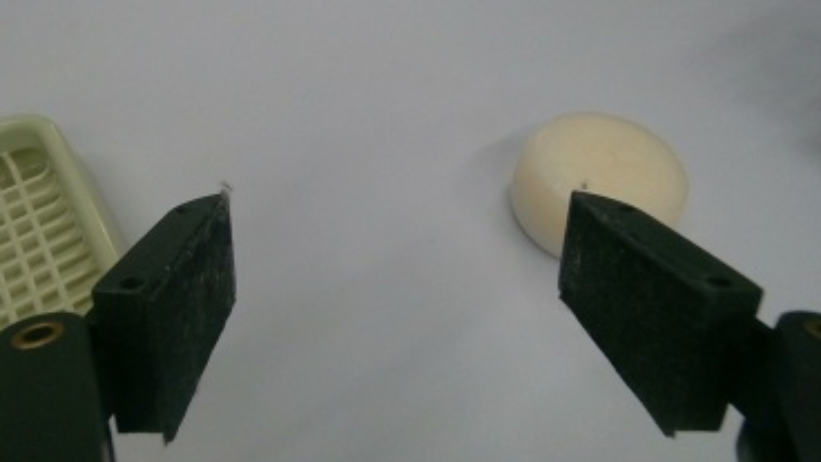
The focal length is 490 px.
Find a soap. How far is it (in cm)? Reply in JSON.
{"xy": [592, 152], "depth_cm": 19.9}
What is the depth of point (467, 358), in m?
0.18
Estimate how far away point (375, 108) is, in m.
0.26
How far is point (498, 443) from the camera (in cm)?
16.4
